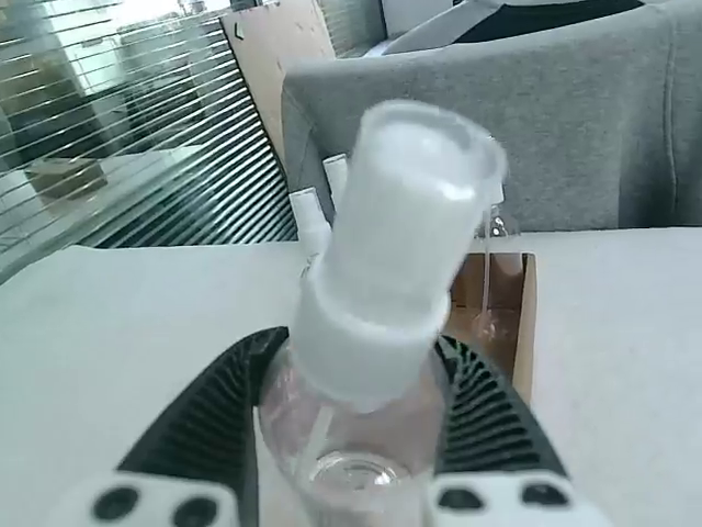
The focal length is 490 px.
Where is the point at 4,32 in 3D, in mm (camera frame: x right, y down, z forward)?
(-620, -403, 850)

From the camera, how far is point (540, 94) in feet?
1.537

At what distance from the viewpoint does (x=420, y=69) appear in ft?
1.617

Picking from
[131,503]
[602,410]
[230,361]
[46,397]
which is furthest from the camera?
[46,397]

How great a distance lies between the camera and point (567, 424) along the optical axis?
31.5 centimetres

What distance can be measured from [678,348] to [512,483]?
0.334 meters

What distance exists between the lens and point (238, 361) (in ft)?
0.363

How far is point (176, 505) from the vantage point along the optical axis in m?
0.070

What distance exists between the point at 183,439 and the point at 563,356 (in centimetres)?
32.8

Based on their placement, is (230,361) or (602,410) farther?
(602,410)

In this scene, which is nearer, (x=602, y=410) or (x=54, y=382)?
(x=602, y=410)

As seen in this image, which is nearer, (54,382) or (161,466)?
(161,466)

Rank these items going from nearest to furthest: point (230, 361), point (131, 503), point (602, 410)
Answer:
point (131, 503) < point (230, 361) < point (602, 410)

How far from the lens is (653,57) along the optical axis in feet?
1.433

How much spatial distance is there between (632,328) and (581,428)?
9.9 cm

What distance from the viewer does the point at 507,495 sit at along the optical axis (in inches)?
2.89

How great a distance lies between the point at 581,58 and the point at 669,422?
0.312m

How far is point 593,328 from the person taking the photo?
375mm

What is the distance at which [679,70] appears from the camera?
44.4 centimetres

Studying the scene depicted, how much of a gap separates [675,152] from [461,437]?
50.3 cm

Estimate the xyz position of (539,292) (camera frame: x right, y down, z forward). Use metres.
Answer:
(0.154, 0.025, 0.430)

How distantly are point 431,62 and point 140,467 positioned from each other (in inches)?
18.89

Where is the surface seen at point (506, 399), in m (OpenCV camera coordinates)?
(0.029, 0.027, 0.098)
